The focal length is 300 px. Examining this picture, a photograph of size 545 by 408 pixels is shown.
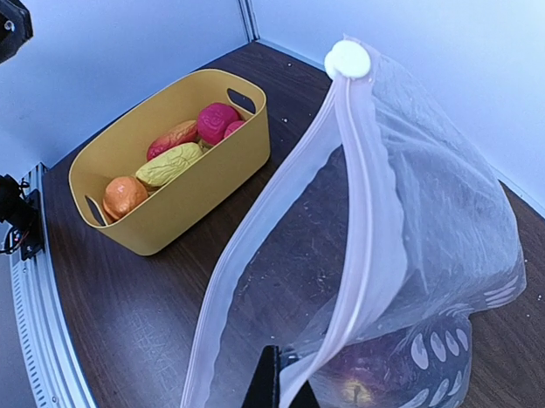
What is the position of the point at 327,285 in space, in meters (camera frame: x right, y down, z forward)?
(0.067, 0.101, 0.353)

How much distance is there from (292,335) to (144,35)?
0.753 meters

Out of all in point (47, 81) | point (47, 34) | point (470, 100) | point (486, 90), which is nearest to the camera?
point (486, 90)

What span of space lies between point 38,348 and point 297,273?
1.504ft

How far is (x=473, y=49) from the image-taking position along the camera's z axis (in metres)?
0.332

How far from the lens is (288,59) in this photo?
0.677 meters

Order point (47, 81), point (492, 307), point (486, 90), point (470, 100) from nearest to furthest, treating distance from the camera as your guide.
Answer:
point (492, 307) < point (486, 90) < point (470, 100) < point (47, 81)

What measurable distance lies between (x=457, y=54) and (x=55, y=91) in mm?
864

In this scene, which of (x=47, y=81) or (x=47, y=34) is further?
(x=47, y=81)

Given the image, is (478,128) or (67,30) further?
(67,30)

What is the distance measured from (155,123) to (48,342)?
1.419ft

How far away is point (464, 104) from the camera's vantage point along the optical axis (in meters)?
0.404

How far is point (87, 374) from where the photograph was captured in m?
0.327

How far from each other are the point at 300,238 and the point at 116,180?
0.313 metres

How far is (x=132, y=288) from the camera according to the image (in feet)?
1.309

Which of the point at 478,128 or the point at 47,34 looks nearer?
the point at 478,128

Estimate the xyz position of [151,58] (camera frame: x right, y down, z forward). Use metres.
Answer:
(-0.327, -0.390, 0.687)

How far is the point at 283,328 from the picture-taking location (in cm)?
33.4

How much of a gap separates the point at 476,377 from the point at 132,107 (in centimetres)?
94.1

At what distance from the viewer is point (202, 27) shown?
713mm

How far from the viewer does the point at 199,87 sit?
50.3 cm

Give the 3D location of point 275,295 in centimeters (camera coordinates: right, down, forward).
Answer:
(0.4, 11.4, 35.7)

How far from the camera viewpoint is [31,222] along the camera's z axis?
49.4 cm
